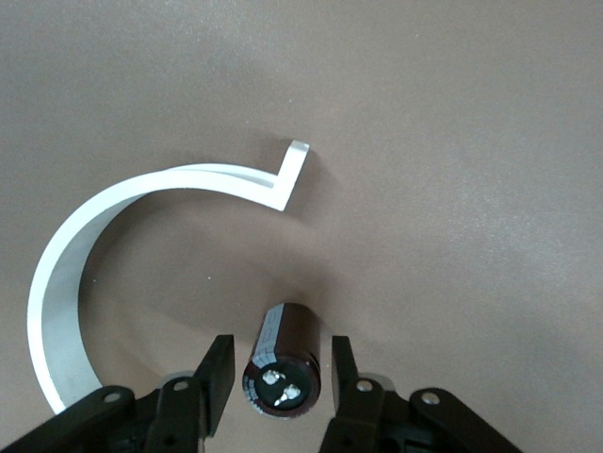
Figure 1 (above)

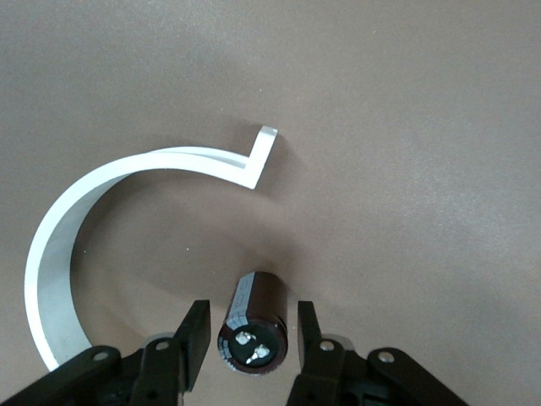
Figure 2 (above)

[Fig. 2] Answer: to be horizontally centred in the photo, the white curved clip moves right.
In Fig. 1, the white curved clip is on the left.
